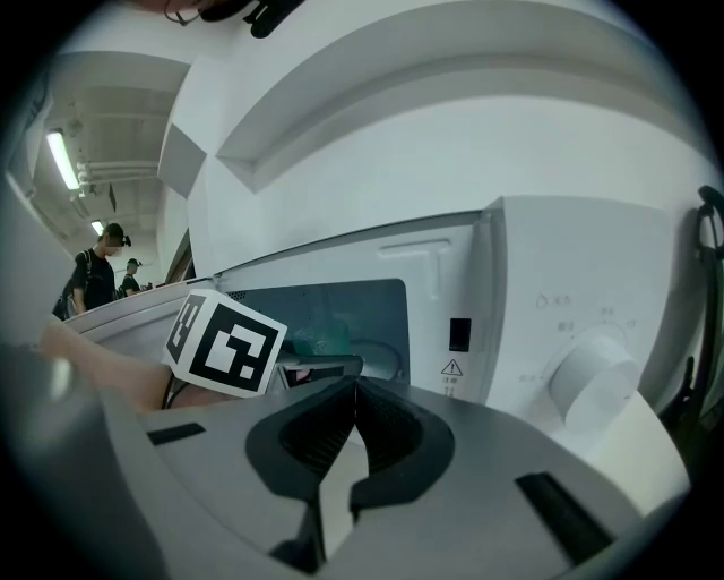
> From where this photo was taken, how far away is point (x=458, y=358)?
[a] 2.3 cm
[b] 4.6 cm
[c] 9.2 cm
c
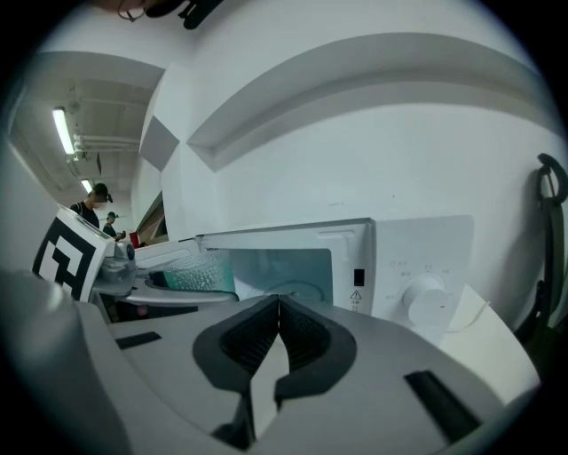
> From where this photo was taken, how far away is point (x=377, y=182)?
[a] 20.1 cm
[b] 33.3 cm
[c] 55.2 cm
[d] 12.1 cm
b
